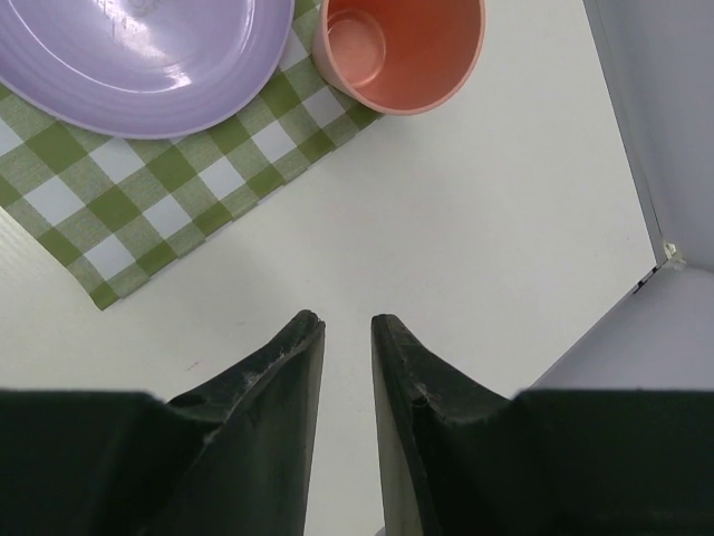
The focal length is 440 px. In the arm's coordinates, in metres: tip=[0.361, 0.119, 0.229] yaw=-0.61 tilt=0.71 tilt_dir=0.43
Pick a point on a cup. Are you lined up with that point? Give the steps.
Cup: pixel (399, 56)
Going straight down, the gripper lands at: (240, 218)
Gap right in the picture ~ 0.117 m
Gap up in the picture ~ 0.120 m
Picture right, in the arm's axes = (cos(yaw), sin(yaw)) = (cos(-0.61), sin(-0.61)) = (0.820, -0.573)
Picture up, in the arm's axes = (-sin(yaw), cos(yaw)) = (0.573, 0.820)
Move = gap right * picture right + gap up * picture up = 0.117 * (0.820, -0.573) + 0.120 * (0.573, 0.820) = (0.165, 0.031) m
Goal = tip + move = (0.361, 0.119) + (0.165, 0.031) = (0.526, 0.150) m
Length of the move = sqrt(0.165**2 + 0.031**2) = 0.168 m
Lined up (within 0.02 m)? 0.168 >= 0.02, so no
